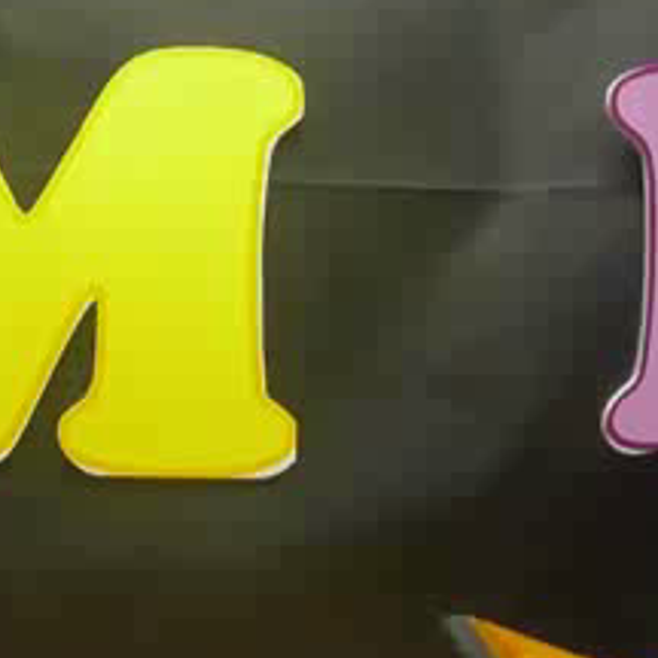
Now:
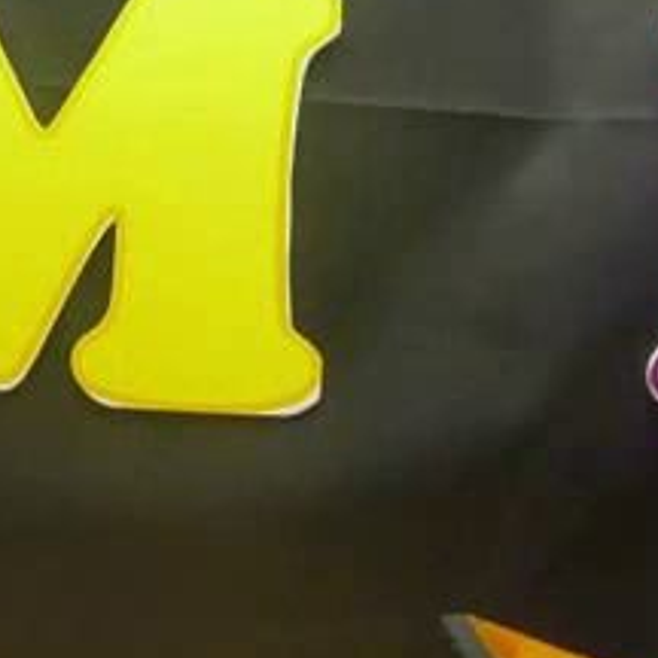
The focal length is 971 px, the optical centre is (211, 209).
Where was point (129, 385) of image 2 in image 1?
[113, 454]
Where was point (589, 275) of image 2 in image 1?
[543, 335]
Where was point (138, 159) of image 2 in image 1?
[115, 240]
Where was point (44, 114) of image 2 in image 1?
[23, 199]
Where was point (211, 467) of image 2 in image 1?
[193, 528]
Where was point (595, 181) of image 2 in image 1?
[546, 247]
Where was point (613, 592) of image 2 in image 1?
[582, 629]
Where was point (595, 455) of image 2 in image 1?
[557, 501]
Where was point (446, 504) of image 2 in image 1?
[419, 554]
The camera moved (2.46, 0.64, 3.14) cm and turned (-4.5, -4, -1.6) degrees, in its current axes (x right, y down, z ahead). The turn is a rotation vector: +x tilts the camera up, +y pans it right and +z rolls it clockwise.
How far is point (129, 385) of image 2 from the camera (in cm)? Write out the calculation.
Same point in image 1: (113, 454)
Lens distortion: too large to triangulate
Estimated depth ≈ 54.0 cm
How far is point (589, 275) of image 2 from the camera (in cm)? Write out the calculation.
Same point in image 1: (543, 335)
Lens distortion: too large to triangulate
Estimated depth ≈ 53.8 cm
